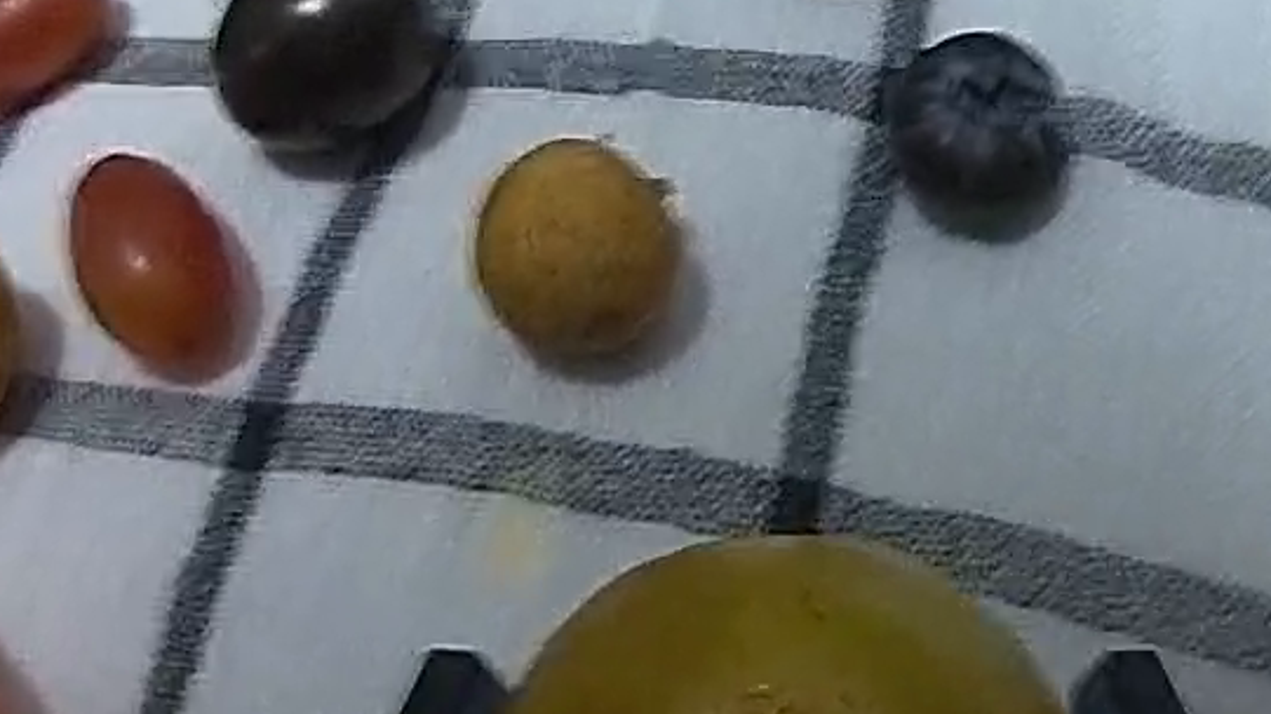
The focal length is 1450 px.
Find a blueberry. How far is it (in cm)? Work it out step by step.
Position in the image: (971, 113)
Opposite edges: (953, 35), (1002, 229)
Size in the image = √((1002 − 953)² + (229 − 35)²) = 200 px
Actual size ≈ 2.2 cm
Depth = focal length × actual size ÷ size in the image = 1450 × 2.2 ÷ 200 = 16.0 cm
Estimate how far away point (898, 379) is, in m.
0.153
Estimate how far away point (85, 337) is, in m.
0.163
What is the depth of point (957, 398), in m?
0.151
